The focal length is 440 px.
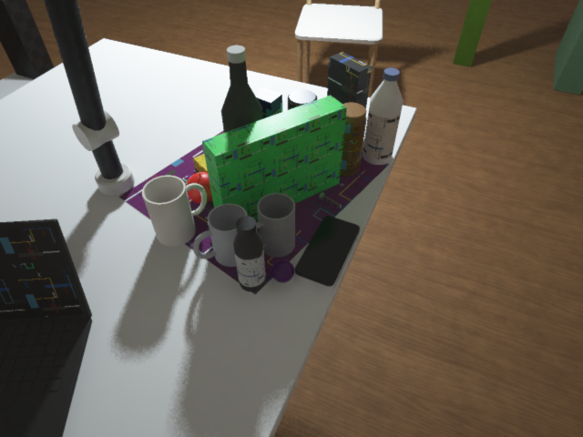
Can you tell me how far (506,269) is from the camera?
1741 mm

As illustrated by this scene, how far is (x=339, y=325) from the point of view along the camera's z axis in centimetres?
157.1

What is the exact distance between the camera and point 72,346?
0.67 m

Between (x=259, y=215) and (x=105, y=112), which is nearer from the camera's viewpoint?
(x=259, y=215)

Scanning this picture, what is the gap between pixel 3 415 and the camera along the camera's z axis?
1.957 feet

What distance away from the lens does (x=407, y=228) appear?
189.5 cm

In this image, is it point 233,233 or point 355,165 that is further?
point 355,165

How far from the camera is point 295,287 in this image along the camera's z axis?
2.479 feet

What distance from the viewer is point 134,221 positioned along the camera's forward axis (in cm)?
86.4

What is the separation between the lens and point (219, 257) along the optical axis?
0.77 m

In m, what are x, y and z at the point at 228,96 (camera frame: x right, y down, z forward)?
(-0.112, -0.215, 0.769)

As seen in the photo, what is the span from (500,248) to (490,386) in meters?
0.63

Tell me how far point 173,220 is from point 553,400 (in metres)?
1.34

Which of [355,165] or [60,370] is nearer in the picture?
[60,370]

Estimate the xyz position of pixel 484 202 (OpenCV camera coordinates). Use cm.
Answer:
(88.7, -7.3, 200.7)

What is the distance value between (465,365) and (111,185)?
1246 millimetres

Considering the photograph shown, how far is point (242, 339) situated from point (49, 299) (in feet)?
1.00
